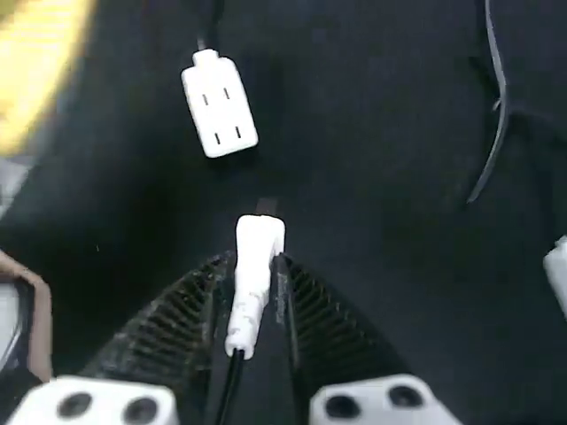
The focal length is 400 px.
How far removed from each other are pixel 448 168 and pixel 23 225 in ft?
0.863

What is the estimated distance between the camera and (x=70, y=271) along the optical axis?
0.256m

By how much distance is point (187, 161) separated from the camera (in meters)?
0.243

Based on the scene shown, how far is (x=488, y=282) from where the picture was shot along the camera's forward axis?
254 millimetres

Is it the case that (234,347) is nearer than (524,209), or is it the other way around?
(234,347)

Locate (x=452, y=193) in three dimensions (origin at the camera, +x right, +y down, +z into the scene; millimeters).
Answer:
(105, -8, 244)

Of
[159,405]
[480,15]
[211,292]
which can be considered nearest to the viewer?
[159,405]

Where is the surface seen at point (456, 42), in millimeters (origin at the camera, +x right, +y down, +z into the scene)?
(101, -94, 230)

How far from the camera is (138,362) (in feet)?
0.277

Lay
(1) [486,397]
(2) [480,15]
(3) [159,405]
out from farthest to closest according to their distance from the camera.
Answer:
(1) [486,397] → (2) [480,15] → (3) [159,405]

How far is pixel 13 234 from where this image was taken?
0.829 ft

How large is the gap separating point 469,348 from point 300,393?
8.79 inches

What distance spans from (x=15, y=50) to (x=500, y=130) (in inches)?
9.44

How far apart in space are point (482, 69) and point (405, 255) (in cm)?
11.7

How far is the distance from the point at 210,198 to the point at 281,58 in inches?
3.64

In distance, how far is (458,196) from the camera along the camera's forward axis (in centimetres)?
24.4

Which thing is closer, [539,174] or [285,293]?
[285,293]

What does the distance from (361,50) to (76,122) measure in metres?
0.172

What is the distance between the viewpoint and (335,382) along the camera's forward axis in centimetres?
8.1

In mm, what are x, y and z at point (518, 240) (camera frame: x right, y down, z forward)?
(148, 21, 249)

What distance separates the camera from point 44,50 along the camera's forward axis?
0.119 m

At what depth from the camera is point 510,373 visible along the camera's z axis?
26.5cm
